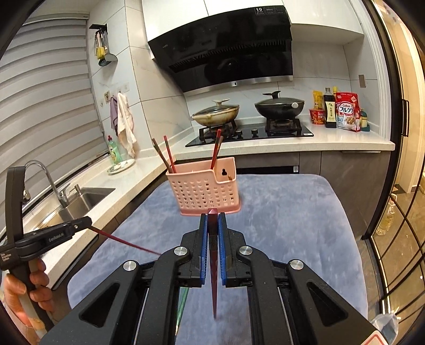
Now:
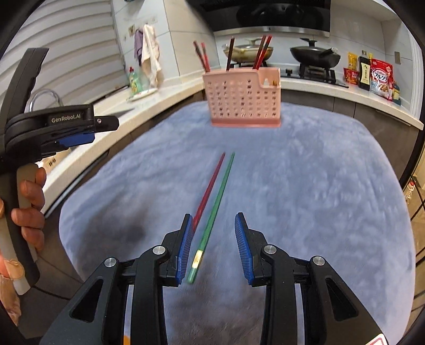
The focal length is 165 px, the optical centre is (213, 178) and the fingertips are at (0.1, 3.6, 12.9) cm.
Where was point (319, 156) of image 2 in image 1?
[271, 240]
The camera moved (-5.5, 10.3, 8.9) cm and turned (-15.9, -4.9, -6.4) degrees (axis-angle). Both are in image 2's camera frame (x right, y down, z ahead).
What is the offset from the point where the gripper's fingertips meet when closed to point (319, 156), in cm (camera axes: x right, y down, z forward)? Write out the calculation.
In image 1: (271, 240)
Lens distortion: too large to triangulate
Estimated depth ≈ 26.9 cm
Right of the camera ≈ 20.4 cm
Down from the camera ≈ -4.2 cm
Offset = (right, down, depth) - fingertips = (20.4, -4.2, 26.9) - (0.1, 3.6, 12.9) = (20.3, -7.8, 14.0) cm
Between the fingers? no
